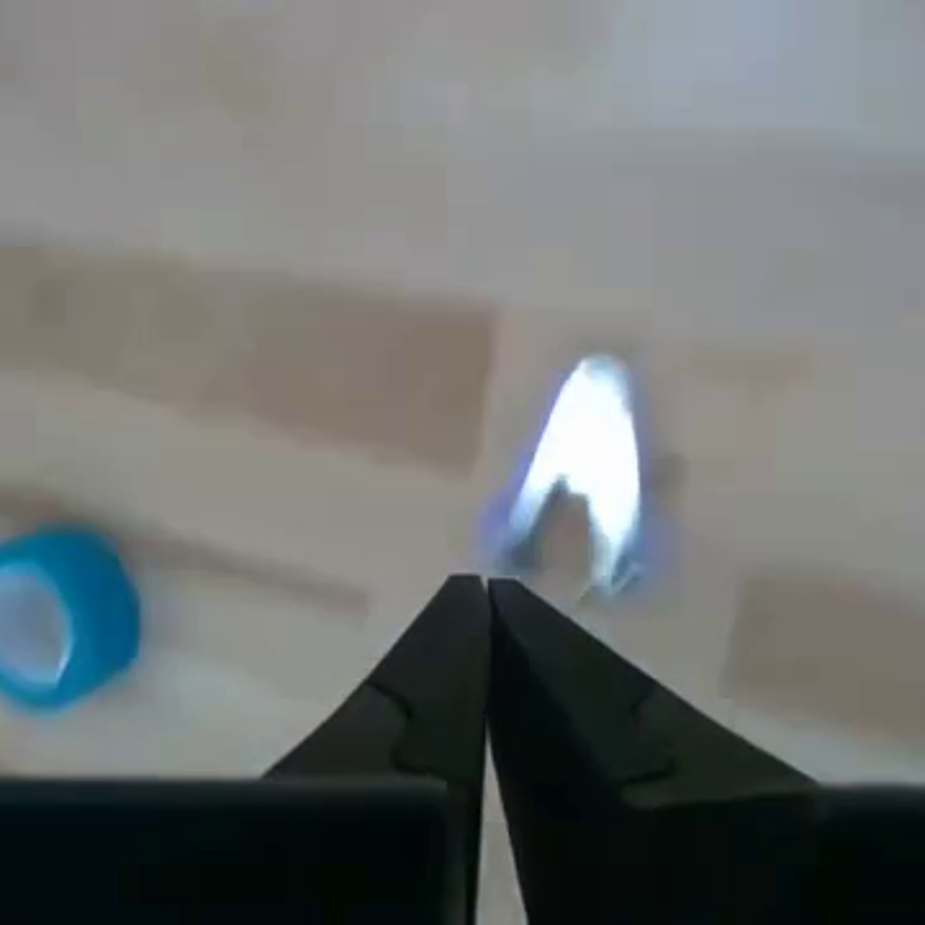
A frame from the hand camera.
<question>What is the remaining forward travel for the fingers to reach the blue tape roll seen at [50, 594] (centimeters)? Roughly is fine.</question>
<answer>15</answer>
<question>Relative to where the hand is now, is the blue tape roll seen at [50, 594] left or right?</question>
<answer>left</answer>
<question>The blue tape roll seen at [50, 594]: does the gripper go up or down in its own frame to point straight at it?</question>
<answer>down</answer>
